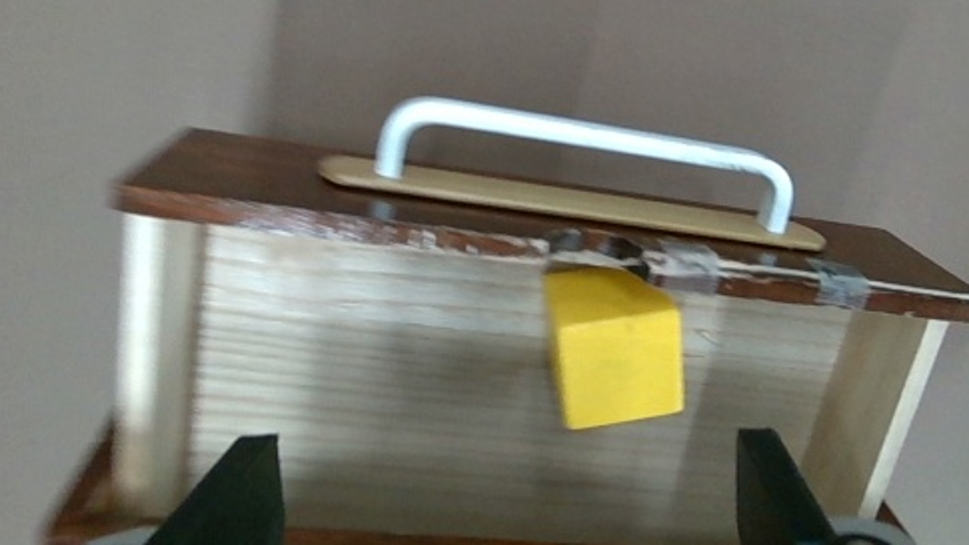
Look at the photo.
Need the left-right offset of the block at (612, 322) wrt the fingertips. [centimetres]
Right by 3.1 cm

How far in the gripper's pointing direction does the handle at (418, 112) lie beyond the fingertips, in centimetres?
Around 12.9 cm

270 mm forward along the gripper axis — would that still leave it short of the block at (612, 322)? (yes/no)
No

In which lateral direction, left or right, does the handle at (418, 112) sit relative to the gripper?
Left

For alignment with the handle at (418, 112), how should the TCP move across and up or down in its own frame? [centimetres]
Left by 4.1 cm and up by 6.4 cm

